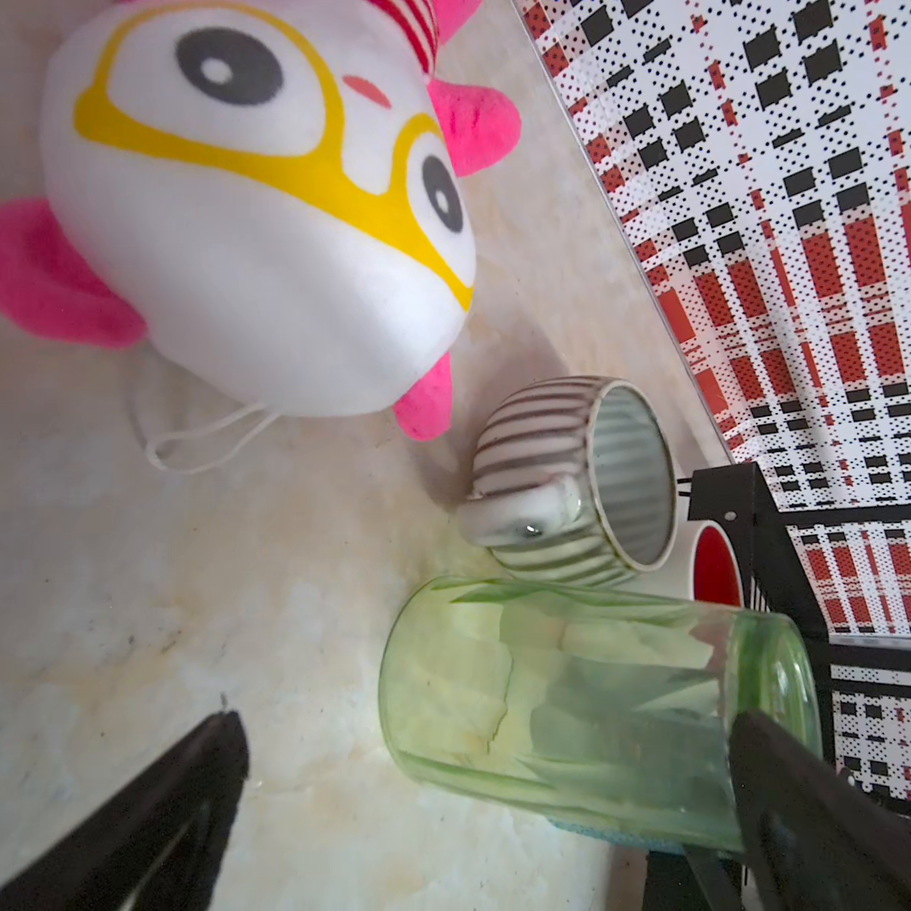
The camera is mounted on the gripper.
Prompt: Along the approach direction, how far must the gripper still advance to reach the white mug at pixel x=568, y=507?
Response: About 10.8 cm.

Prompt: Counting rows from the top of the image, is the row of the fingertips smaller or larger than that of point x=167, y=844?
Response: Smaller.

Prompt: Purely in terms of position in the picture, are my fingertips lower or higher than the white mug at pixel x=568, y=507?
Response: Lower.

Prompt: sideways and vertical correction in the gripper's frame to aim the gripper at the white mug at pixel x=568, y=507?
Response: Right 3.4 cm, down 2.1 cm.

